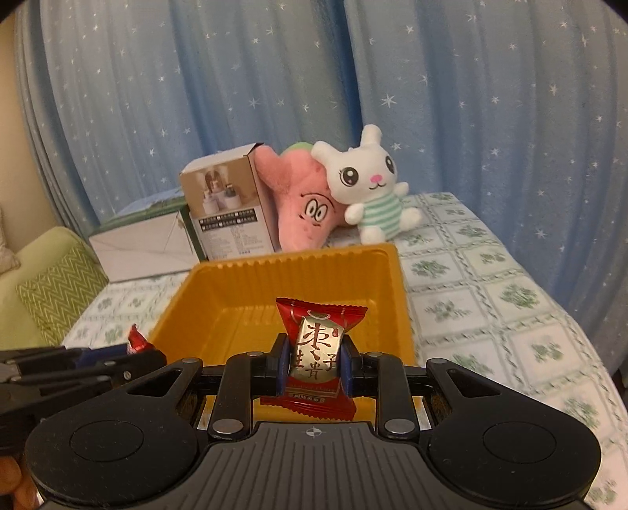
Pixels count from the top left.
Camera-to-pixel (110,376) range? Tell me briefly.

About 11.9 cm.

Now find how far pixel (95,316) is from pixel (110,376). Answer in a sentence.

The distance is about 47.2 cm.

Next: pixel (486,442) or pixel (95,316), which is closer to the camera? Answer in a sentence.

Pixel (486,442) sits closer.

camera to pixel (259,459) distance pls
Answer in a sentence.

I'd say 4.7 cm.

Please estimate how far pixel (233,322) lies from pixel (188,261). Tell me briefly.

roughly 20.5 cm

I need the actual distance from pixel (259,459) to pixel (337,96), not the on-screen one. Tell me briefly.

Somewhere around 62.9 cm.

